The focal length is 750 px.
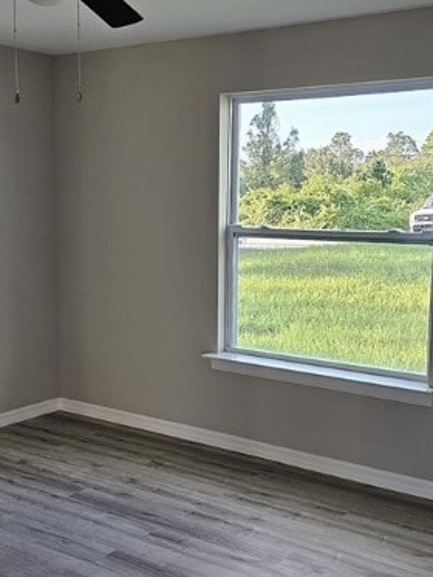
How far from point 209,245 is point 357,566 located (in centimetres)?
210

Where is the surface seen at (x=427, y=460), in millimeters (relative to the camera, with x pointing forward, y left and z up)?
(3804, -1077, -879)

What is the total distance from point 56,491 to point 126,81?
2.52 m

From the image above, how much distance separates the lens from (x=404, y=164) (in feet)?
12.8

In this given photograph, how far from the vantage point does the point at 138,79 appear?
466cm

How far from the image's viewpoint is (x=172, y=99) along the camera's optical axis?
4534mm

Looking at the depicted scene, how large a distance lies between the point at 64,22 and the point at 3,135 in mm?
1088

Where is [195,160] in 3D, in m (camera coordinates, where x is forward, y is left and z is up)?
(4.50, 0.13, 0.76)

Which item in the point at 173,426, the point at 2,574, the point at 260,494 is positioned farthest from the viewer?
the point at 173,426

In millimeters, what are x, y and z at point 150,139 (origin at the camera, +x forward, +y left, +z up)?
(4655, 407, 912)

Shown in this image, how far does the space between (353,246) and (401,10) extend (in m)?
1.19

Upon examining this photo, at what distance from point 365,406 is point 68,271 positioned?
2.30 m

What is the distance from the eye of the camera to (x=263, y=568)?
305 cm

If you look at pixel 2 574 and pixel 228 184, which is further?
pixel 228 184

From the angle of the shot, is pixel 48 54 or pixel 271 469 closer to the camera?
pixel 271 469

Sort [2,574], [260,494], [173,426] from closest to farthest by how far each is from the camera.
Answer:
[2,574], [260,494], [173,426]

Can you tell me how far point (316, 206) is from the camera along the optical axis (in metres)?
4.20

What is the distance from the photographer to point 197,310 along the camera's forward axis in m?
4.58

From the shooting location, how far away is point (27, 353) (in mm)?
5082

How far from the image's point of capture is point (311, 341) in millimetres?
4263

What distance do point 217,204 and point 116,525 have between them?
6.36 ft

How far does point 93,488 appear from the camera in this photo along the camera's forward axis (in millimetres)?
3904

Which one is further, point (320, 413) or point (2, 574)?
point (320, 413)
